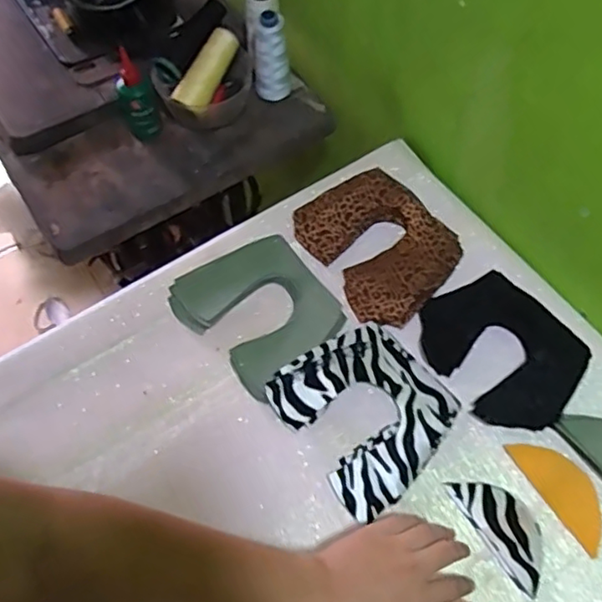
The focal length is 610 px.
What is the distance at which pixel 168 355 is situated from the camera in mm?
624

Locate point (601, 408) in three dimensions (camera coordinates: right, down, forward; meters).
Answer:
(0.287, 0.102, 0.581)

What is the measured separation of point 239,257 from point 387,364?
0.637 ft

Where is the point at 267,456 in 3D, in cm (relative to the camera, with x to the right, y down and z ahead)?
(-3.2, 14.8, 57.8)

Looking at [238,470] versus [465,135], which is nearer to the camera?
[238,470]

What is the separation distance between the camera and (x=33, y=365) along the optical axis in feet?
2.01

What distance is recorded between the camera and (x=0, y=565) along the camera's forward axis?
1.086 feet

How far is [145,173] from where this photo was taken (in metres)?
0.75

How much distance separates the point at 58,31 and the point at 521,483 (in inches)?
31.72

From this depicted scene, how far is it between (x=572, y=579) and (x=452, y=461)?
5.29 inches

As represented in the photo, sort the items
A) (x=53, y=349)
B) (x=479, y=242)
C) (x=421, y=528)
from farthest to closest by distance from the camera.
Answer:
(x=479, y=242) > (x=53, y=349) > (x=421, y=528)

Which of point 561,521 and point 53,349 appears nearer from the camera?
point 561,521

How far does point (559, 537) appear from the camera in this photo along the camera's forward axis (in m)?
0.54

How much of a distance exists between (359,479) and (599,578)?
216 millimetres

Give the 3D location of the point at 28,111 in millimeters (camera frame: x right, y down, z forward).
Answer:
(-344, -239, 768)

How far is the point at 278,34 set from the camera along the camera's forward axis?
72.2 centimetres

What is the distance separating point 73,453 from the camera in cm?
57.5

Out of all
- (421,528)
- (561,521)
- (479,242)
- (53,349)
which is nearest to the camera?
(421,528)

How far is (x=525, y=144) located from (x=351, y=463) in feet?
1.19

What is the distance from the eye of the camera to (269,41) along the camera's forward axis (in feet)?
2.38

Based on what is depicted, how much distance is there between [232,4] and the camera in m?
0.92

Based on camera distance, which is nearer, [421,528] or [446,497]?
[421,528]

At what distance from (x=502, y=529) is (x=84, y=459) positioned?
38.7cm
